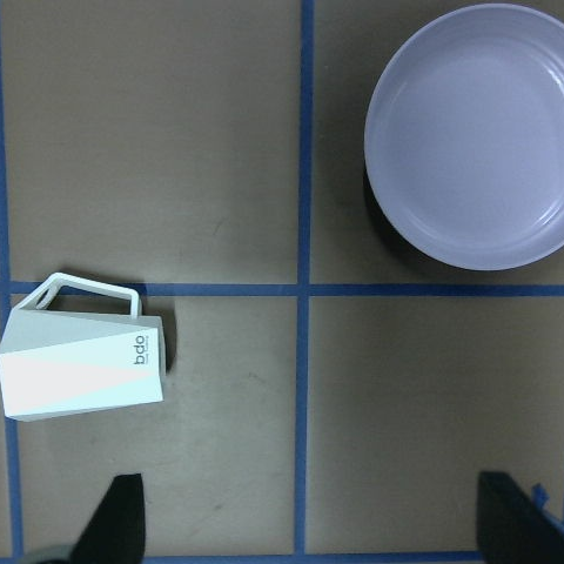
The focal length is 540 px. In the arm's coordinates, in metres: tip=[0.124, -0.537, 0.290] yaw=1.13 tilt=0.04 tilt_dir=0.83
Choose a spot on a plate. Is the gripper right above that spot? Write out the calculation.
Plate: pixel (494, 122)
Where the gripper would land: (271, 311)
Error right in the image ≈ 0.178 m
Error up in the image ≈ 0.152 m
Image right, in the arm's axes = (cos(yaw), sin(yaw)) = (cos(1.13), sin(1.13)) = (0.427, 0.904)
Image up, in the arm's axes = (-sin(yaw), cos(yaw)) = (-0.904, 0.427)
Move = error right × image right + error up × image up = 0.178 × (0.427, 0.904) + 0.152 × (-0.904, 0.427) = (-0.061, 0.226) m
Goal = tip + move = (0.124, -0.537) + (-0.061, 0.226) = (0.063, -0.311) m
Distance to move = √((-0.061)² + 0.226²) = 0.234 m
Lined up (within 0.02 m)? 0.234 ≥ 0.02, so no
